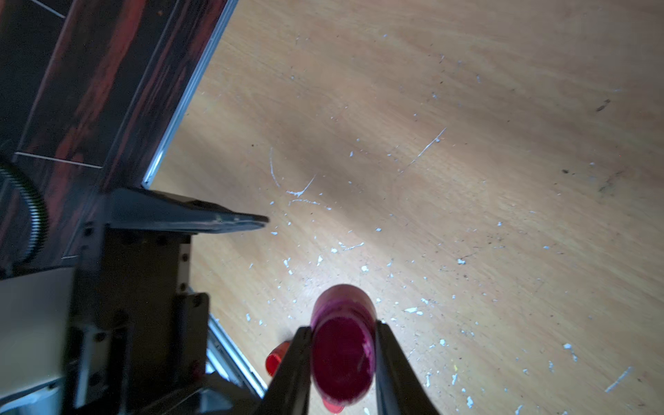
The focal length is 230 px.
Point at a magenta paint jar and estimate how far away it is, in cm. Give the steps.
Pixel: (344, 312)
Opposite edges: (311, 344), (373, 345)
Size in the image = √((373 − 311)² + (345 − 344)²) = 62 px
Real size ≈ 2.3 cm
Distance from the camera = focal length × real size ÷ size in the image = 230 × 2.3 ÷ 62 = 8.5 cm
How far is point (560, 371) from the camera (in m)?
0.230
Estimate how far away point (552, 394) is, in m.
0.231
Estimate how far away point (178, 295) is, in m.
0.154
